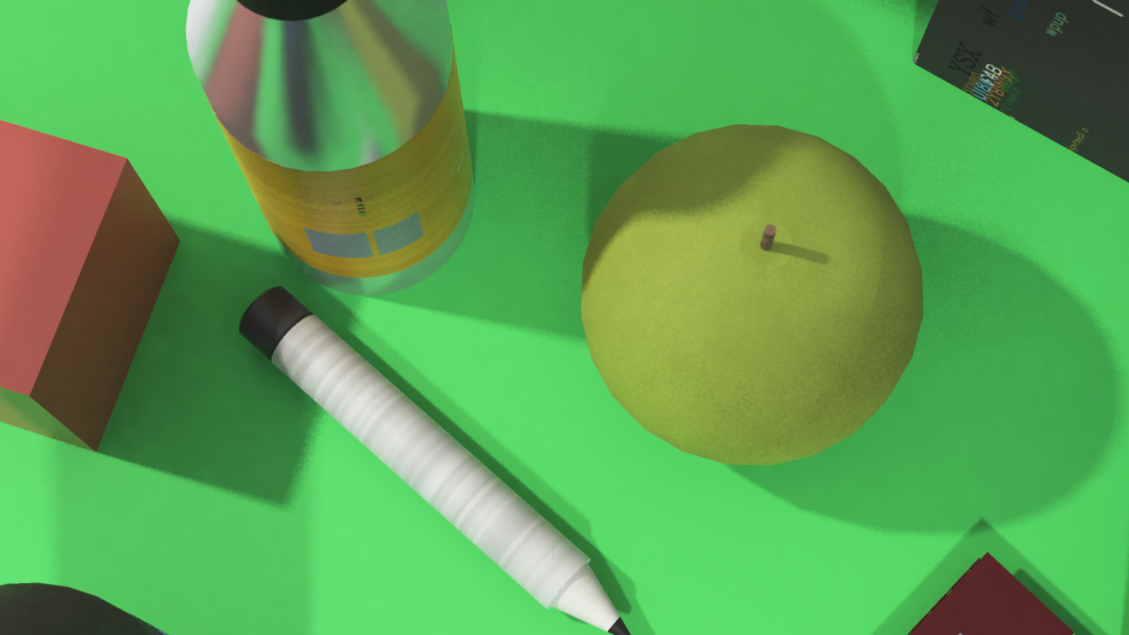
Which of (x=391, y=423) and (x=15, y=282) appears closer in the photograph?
(x=15, y=282)

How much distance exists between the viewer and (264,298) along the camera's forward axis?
0.453 m

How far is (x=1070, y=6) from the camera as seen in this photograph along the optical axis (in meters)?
0.420

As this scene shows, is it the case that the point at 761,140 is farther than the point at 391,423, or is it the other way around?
the point at 391,423

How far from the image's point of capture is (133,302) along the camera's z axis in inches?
17.83

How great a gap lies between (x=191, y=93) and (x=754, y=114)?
0.489 feet

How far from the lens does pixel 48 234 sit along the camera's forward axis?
1.355 ft

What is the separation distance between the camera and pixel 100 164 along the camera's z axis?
0.418 m

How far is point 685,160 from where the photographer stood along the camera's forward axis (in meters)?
0.412

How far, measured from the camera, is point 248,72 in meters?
0.360

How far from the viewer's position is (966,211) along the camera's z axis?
1.560 ft

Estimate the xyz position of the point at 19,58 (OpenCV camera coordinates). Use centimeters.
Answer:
(-14.5, -6.9, 48.9)

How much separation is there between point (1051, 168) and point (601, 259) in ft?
0.451

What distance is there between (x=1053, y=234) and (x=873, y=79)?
0.203 feet

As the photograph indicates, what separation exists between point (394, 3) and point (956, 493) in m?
0.193

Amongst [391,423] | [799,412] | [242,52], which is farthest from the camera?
[391,423]

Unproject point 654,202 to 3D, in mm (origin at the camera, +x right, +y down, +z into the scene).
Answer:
(20, -26, 407)
